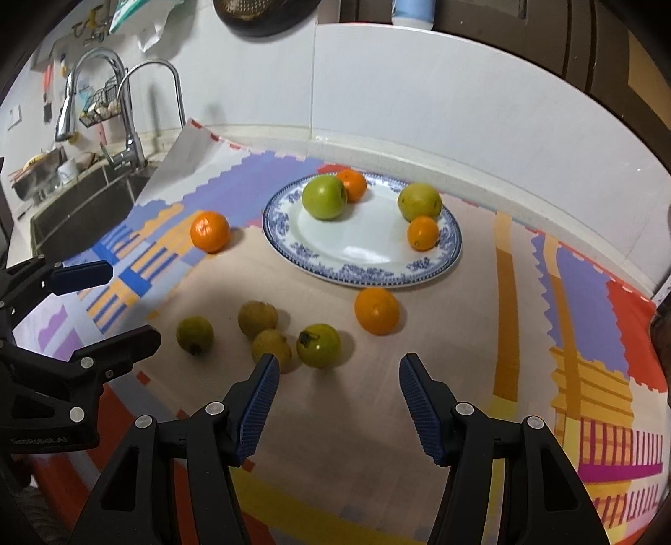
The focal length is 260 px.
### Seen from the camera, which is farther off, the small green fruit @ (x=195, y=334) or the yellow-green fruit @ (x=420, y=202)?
The yellow-green fruit.

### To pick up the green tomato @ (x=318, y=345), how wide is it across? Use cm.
Approx. 2.7 cm.

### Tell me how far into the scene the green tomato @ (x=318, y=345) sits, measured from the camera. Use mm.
Approx. 149 mm.

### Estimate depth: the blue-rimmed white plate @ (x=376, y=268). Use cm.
Approx. 21.9 cm.

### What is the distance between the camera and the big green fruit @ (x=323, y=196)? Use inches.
Approx. 9.7 in.

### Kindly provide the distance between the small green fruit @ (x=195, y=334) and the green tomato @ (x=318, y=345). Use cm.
Approx. 8.3 cm.

